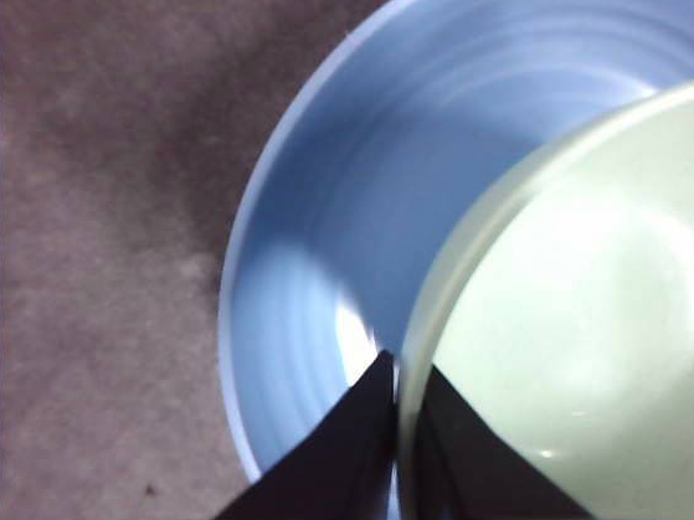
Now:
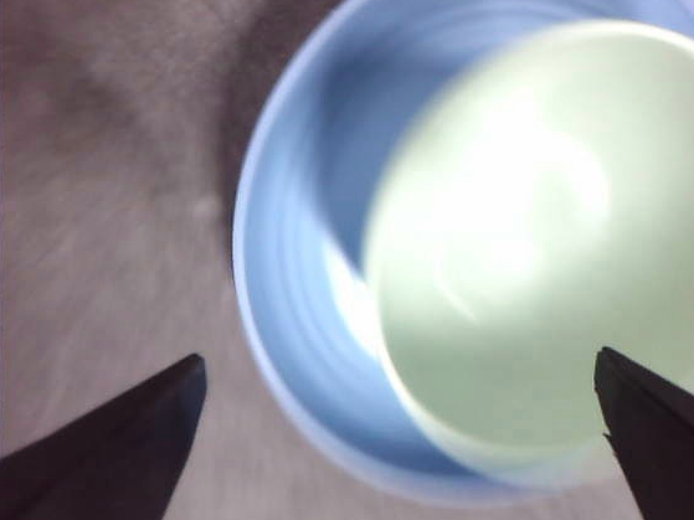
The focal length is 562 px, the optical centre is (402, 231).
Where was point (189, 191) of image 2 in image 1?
[176, 248]
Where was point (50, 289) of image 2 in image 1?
[7, 365]
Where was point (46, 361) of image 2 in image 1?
[2, 451]
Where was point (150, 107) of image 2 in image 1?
[132, 146]
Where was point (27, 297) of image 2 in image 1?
out of view
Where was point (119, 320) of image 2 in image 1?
[89, 403]
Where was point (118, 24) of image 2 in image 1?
[95, 48]
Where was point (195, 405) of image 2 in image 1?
on the gripper
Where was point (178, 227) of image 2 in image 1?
[162, 291]
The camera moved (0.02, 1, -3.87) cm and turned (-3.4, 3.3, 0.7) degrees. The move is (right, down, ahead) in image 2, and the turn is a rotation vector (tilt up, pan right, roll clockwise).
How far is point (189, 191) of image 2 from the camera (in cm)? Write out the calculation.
Same point in image 1: (176, 248)
Lens distortion: small
With the camera's turn undone = (176, 248) rotated by (3.4, -3.3, -0.7) degrees = (138, 218)
Shift in x = 138 − 189 = -51 px
Pixels from centre = 138 − 402 = -264 px
Depth = (focal length × move right − pixels from centre × move ahead) ÷ shift = (562 × 0.02 − (-264) × (-3.87)) ÷ (-51) = (11.24 − 1021.68) ÷ (-51) = -1010.44 ÷ (-51) = 19.8 cm
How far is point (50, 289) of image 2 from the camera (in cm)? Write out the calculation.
Same point in image 1: (7, 365)
Lens distortion: small
With the camera's turn undone = (7, 365) rotated by (3.4, -3.3, -0.7) degrees = (-36, 340)
Shift in x = -36 − 50 = -86 px
Pixels from centre = -36 − 402 = -438 px
Depth = (focal length × move right − pixels from centre × move ahead) ÷ shift = (562 × 0.02 − (-438) × (-3.87)) ÷ (-86) = (11.24 − 1695.06) ÷ (-86) = -1683.82 ÷ (-86) = 19.6 cm
